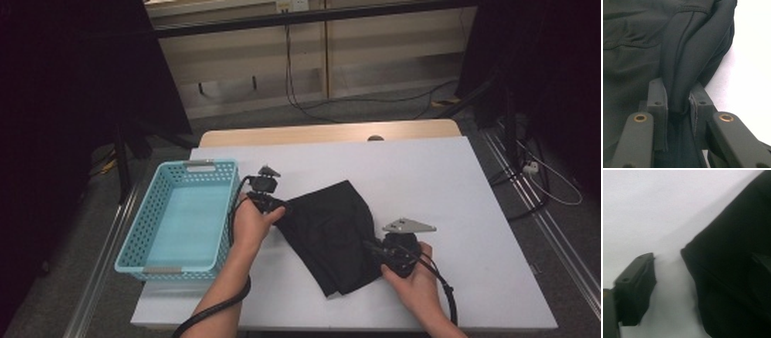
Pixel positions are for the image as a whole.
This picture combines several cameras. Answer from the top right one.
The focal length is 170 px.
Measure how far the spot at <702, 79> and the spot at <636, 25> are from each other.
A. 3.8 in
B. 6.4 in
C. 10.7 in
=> A. 3.8 in
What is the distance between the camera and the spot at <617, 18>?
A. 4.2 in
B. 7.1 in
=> B. 7.1 in
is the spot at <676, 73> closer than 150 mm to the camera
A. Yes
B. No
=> A. Yes
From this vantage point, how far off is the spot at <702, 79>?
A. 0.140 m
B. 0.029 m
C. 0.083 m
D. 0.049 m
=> A. 0.140 m
